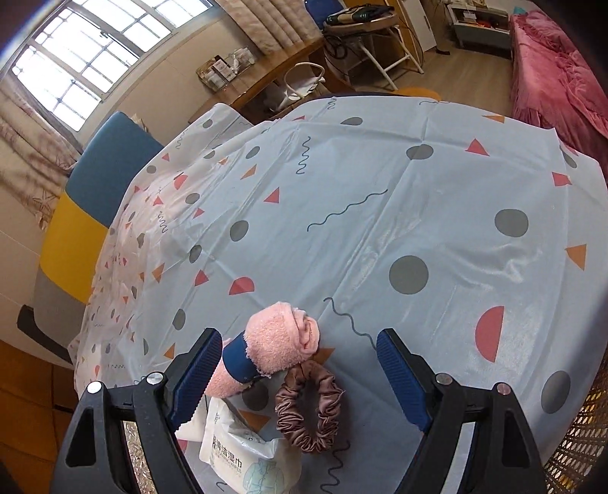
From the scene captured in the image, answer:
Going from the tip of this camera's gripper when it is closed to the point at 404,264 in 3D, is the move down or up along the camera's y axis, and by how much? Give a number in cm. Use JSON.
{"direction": "up", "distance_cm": 3.7}

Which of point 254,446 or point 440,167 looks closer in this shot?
point 254,446

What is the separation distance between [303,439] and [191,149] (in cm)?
67.5

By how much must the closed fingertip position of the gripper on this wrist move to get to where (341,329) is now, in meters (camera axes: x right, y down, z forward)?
(0.032, 0.014, 0.049)

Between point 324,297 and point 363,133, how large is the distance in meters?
0.21

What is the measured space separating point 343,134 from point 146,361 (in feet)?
1.49

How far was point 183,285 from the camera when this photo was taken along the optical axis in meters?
0.32

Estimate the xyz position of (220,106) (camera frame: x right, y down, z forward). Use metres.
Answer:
(-0.224, -0.456, 0.526)

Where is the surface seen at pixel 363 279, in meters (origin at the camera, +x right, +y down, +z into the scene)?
(0.053, 0.011, 0.184)

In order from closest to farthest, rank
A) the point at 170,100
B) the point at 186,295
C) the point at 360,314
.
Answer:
the point at 360,314 < the point at 186,295 < the point at 170,100

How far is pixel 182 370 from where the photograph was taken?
0.08m

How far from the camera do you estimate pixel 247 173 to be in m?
0.35

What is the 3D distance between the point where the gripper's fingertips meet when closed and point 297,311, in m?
0.05

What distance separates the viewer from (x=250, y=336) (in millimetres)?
174

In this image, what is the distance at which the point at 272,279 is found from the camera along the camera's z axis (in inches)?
9.27

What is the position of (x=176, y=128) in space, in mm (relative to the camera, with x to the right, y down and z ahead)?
(-609, -685, 897)

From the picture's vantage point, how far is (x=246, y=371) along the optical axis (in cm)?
17.2

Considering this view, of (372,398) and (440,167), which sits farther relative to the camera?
(440,167)

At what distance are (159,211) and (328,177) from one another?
0.34 m

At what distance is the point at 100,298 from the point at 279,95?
99.5 centimetres

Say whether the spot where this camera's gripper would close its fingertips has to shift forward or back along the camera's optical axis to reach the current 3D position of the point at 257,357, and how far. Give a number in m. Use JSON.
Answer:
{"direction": "forward", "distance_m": 0.038}

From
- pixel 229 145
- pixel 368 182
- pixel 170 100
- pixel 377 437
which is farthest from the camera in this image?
pixel 170 100

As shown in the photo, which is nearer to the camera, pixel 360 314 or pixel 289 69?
pixel 360 314

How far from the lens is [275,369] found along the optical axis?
6.52 inches

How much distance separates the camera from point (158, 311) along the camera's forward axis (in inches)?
12.68

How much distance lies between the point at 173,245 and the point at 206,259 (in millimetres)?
93

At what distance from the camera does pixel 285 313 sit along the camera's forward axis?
0.17 m
